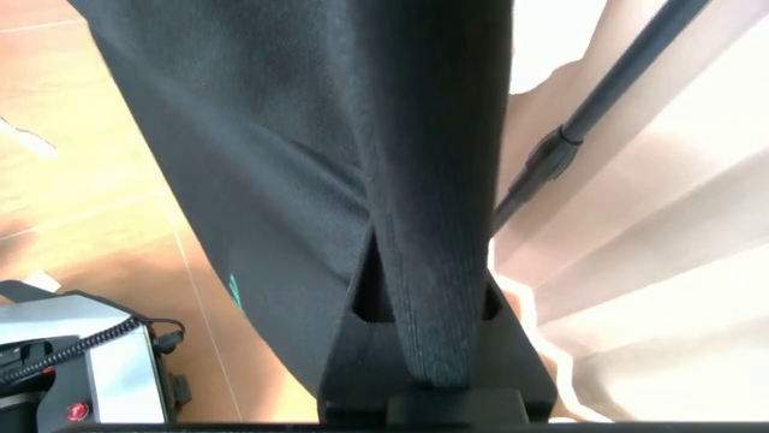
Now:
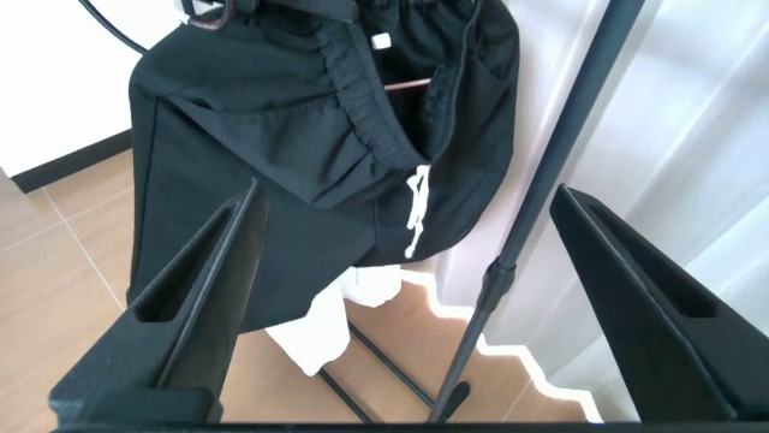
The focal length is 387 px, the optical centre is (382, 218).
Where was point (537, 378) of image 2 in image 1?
[528, 323]
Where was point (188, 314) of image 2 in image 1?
on the gripper
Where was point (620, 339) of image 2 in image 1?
on the gripper
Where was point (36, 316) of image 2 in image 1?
[49, 103]
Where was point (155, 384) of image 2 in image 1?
on the gripper
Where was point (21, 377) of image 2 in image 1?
[24, 155]
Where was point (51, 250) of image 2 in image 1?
[76, 43]
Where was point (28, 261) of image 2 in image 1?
[51, 47]
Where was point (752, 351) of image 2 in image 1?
on the gripper
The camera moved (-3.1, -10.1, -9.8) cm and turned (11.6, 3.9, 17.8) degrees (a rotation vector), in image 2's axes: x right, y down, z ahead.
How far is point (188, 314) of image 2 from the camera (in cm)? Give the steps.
Same point in image 1: it moves with the camera, so can't triangulate
Estimated depth ≈ 8.9 cm
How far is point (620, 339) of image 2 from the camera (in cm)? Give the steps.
Same point in image 1: it moves with the camera, so can't triangulate
Estimated depth ≈ 11.1 cm
